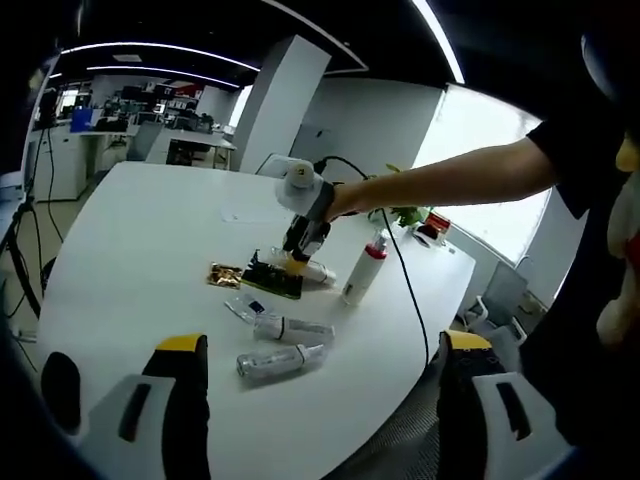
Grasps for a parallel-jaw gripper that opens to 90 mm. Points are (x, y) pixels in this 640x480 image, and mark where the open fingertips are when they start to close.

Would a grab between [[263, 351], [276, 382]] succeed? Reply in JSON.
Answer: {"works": true}

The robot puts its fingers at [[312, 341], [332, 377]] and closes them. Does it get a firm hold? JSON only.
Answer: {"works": false, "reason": "off_balance"}

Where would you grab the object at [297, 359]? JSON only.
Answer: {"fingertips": [[276, 349], [291, 379]]}

